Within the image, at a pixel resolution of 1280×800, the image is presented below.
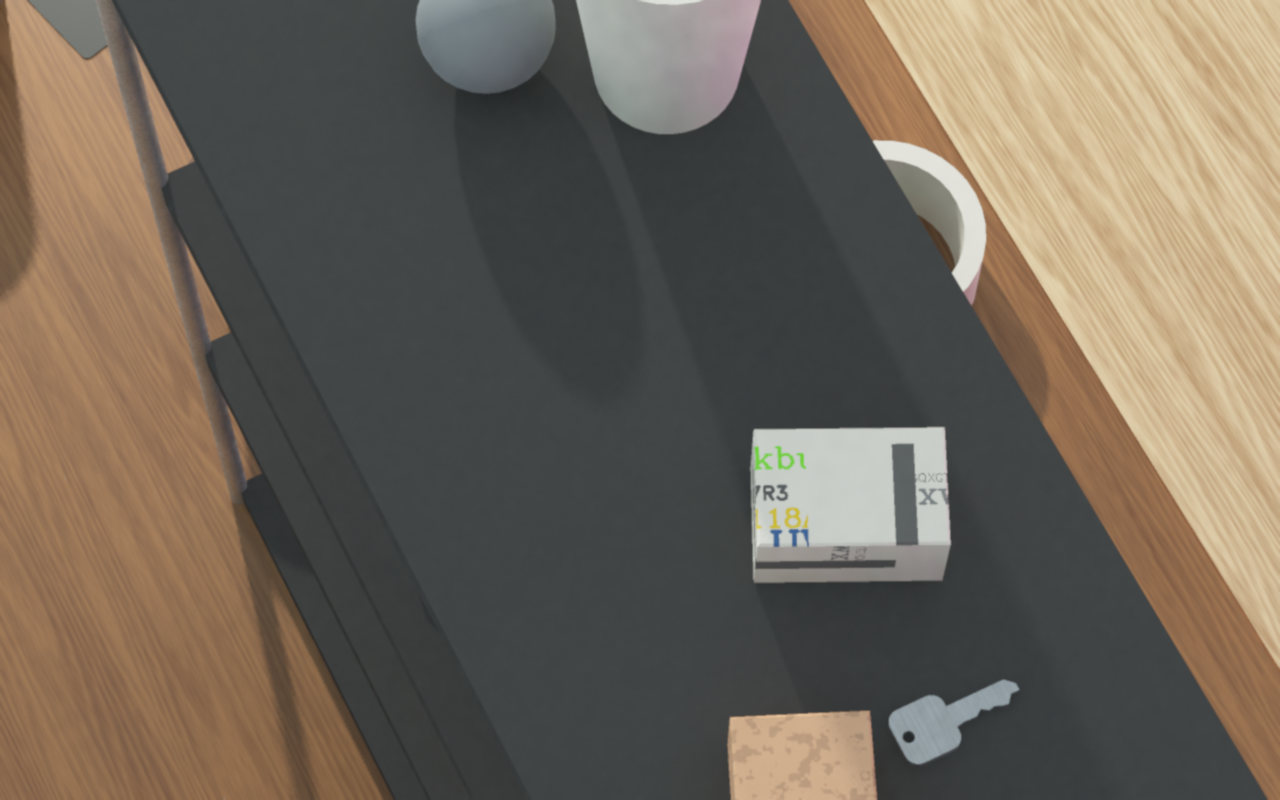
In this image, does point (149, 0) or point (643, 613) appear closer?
point (643, 613)

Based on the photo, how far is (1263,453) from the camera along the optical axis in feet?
8.020

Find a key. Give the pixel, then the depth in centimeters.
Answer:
(942, 721), 116.1 centimeters

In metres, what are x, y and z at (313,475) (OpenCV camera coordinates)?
(-0.122, 0.028, 1.369)

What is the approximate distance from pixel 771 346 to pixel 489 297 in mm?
95

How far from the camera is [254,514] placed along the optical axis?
5.602ft

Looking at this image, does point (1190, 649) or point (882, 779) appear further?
point (1190, 649)

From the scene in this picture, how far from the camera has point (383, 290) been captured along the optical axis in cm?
122.2

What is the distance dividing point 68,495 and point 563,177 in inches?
21.97

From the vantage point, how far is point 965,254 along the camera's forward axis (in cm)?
172.4

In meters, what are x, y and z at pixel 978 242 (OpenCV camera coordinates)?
(0.159, -0.074, 1.726)

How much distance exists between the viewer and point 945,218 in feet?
5.783

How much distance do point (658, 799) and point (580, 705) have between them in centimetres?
4.0

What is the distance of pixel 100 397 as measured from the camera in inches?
68.73

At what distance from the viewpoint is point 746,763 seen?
112.8cm

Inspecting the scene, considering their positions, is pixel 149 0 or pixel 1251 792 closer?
pixel 1251 792

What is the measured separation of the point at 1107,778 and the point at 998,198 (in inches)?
54.66

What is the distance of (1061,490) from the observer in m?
1.195
